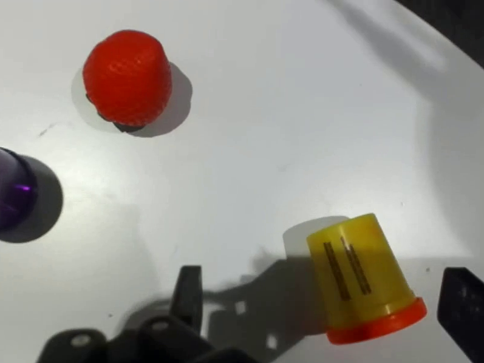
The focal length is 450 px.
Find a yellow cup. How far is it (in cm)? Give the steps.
Location: (373, 305)
Edge pixels: (340, 222), (381, 335)
Size in the image = √((381 − 340)² + (335 − 222)²) = 120 px
Actual size ≈ 5.6 cm
Depth = focal length × actual size ÷ size in the image = 450 × 5.6 ÷ 120 = 21.0 cm
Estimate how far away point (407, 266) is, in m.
0.26
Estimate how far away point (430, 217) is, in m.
0.26
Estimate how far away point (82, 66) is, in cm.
24.5
